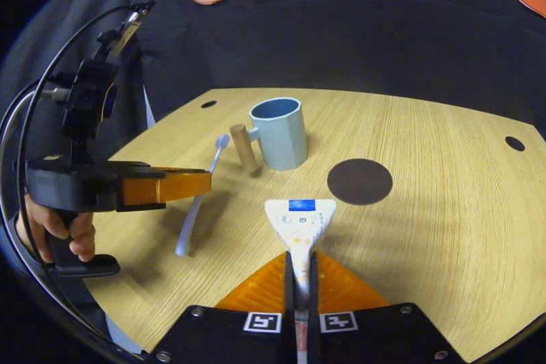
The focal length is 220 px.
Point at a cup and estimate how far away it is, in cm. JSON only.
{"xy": [285, 124], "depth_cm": 28.7}
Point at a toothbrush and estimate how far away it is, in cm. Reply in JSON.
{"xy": [185, 239], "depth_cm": 21.2}
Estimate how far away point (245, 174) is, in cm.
34.1
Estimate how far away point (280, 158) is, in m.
0.322
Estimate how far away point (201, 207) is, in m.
0.293
